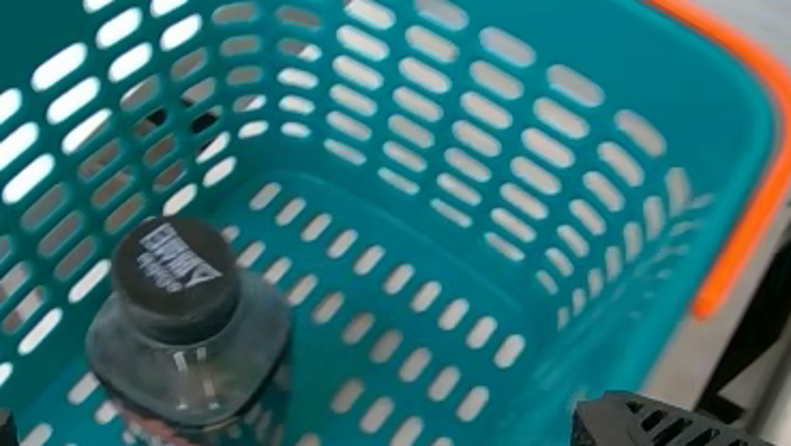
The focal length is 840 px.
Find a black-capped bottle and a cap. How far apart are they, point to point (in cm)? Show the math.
Black-capped bottle: pixel (187, 346), depth ≈ 27.3 cm
Cap: pixel (176, 286), depth ≈ 26.1 cm
Offset across the image ≈ 1.9 cm
Depth offset = 27.3 − 26.1 = 1.2 cm
Straight-line distance = √(offset across the image² + depth offset²) = √(1.9² + 1.2²) = 2.2 cm
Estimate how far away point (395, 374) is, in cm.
43.7
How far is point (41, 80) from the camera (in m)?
0.33
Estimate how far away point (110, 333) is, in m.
0.29
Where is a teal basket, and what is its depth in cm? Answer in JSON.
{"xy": [487, 161], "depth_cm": 40.7}
